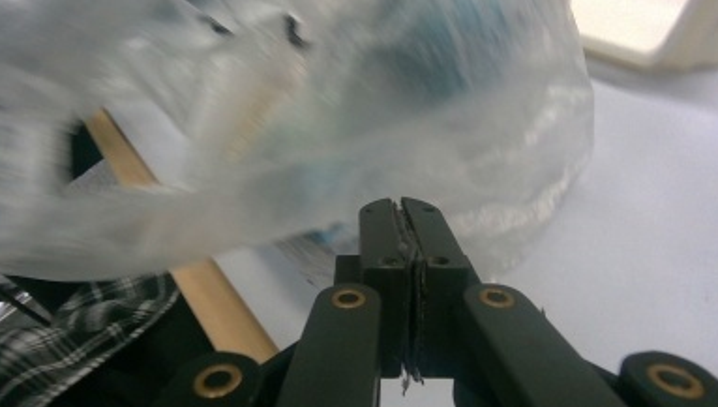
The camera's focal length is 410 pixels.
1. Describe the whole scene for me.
A black gripper with its jaws closed points out over a white tabletop with a wood-coloured edge. A blurry, translucent plastic bag with some bluish contents takes up much of the view in front of it. Dark checked fabric shows at the lower left, and part of a cream-coloured object is at the top right.
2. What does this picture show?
It shows a closed black gripper in front of a blurry, see-through plastic bag above a white table.
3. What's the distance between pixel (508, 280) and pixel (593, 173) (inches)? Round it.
Around 4 inches.
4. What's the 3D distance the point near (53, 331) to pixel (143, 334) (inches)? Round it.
Around 3 inches.
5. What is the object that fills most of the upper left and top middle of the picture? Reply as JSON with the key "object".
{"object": "translucent plastic bag"}
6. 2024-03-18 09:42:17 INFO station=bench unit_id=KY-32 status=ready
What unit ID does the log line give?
KY-32
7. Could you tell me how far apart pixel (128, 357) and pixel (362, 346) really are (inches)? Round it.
Around 13 inches.
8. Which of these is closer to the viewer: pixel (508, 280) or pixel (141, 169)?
Pixel (508, 280).
